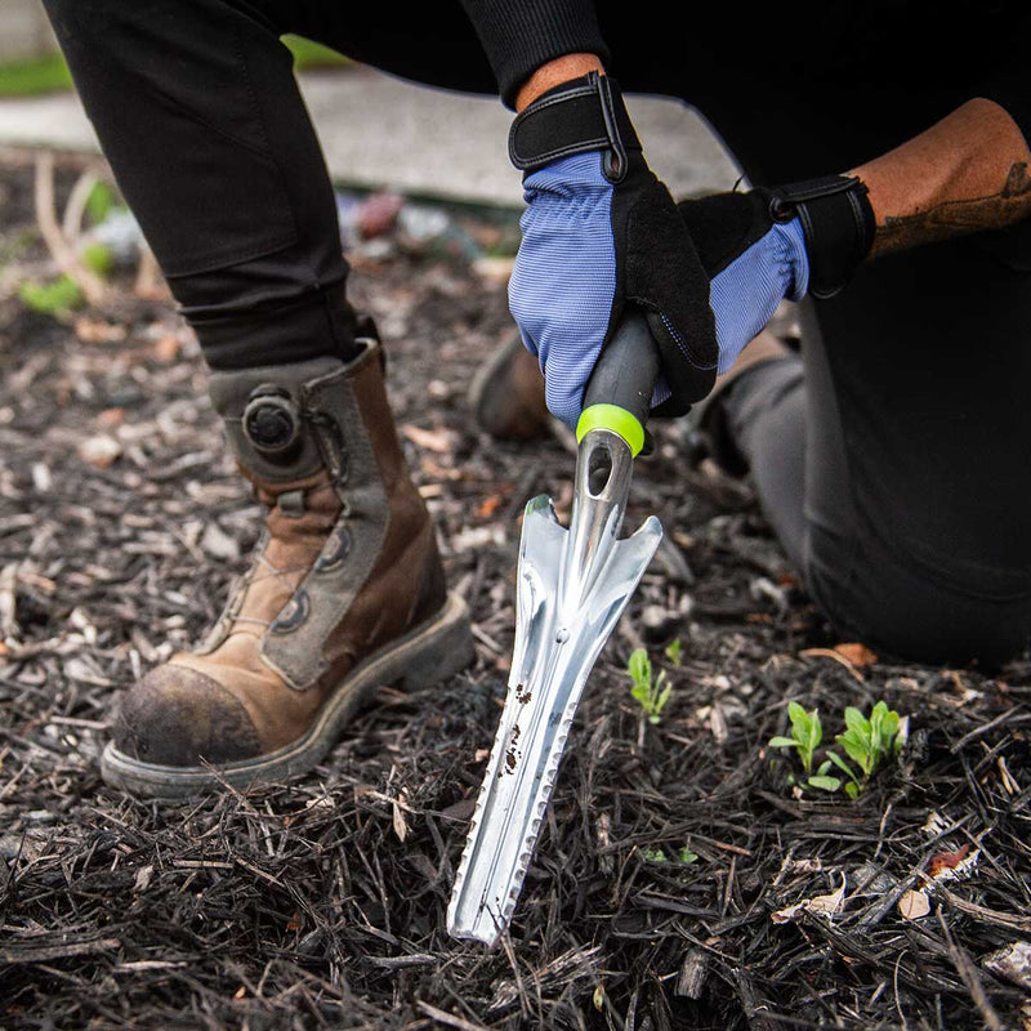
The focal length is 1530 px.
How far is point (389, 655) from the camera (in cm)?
87.3
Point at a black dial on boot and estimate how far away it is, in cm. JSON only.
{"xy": [271, 420], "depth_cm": 81.3}
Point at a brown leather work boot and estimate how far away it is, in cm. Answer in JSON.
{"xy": [299, 590], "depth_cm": 85.0}
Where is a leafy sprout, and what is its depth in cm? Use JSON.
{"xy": [853, 742], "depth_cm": 78.3}
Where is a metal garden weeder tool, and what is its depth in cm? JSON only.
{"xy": [561, 632], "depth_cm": 73.5}
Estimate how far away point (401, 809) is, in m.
0.766
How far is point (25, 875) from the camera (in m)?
0.735
